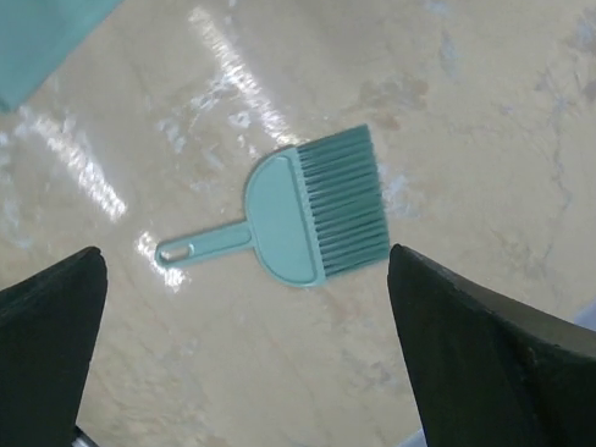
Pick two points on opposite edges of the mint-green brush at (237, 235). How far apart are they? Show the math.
True size ~ 19.6 cm
Endpoints: (156, 260), (380, 193)
Apparent size = sqrt((380 - 156)**2 + (260 - 193)**2) = 234 px
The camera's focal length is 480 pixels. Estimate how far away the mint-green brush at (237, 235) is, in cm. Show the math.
Depth = focal length * true size / apparent size = 480 * 19.6 / 234 = 40.2 cm
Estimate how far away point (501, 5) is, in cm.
38.6
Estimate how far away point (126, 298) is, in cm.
40.0
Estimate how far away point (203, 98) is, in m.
0.372
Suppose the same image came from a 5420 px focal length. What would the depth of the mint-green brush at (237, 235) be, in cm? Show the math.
Depth = focal length * true size / apparent size = 5420 * 19.6 / 234 = 454.0 cm
